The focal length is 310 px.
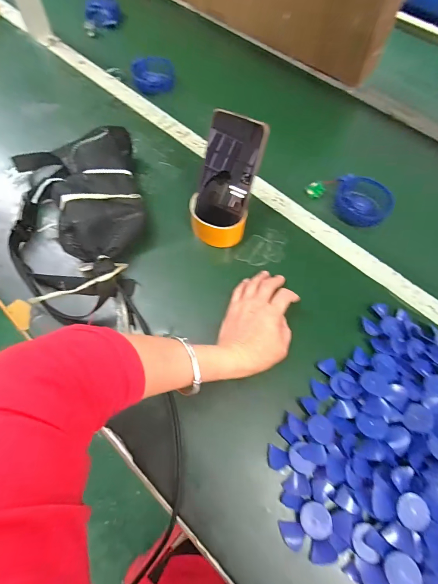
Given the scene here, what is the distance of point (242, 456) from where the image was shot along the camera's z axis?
362 millimetres

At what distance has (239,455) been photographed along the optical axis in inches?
14.29

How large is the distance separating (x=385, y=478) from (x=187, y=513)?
0.694 feet

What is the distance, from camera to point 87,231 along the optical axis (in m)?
0.40

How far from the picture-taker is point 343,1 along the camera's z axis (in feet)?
1.83

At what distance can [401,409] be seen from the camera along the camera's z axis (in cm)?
35.3

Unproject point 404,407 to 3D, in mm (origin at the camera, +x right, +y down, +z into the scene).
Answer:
(213, 133, 353)

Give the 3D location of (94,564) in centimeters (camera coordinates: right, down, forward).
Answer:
(-33.5, 73.1, 82.1)

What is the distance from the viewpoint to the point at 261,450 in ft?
1.19

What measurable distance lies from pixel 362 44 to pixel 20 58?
27.65 inches

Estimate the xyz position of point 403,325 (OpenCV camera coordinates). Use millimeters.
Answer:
(246, 45, 408)

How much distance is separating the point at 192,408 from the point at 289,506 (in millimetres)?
148

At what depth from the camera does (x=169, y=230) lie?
1.587 feet

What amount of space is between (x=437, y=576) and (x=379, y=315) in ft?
0.89

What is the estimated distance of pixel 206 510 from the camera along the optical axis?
1.095 feet

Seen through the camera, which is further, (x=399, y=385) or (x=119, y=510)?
(x=119, y=510)

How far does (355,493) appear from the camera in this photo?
32.0 centimetres

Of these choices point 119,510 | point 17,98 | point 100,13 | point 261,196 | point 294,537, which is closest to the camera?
point 294,537

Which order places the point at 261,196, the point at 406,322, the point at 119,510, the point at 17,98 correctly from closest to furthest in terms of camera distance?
1. the point at 406,322
2. the point at 261,196
3. the point at 17,98
4. the point at 119,510

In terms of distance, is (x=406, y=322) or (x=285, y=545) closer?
(x=285, y=545)

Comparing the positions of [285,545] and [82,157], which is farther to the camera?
[82,157]

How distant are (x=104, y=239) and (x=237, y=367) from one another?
0.817 feet

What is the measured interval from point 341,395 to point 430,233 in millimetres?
645
